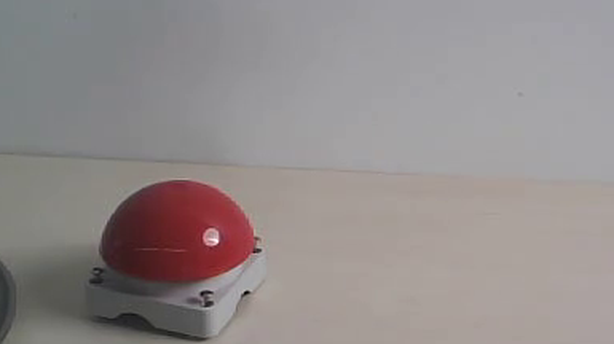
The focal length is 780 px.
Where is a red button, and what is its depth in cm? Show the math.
Pixel: (179, 228)
Endpoints: (104, 230), (252, 230)
Span in the image = 252 − 104 = 148 px
True span ≈ 8.6 cm
Depth = focal length × true span ÷ span in the image = 780 × 8.6 ÷ 148 = 45.3 cm
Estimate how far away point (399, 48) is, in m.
0.641
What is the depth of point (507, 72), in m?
0.650
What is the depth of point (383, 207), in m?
0.639
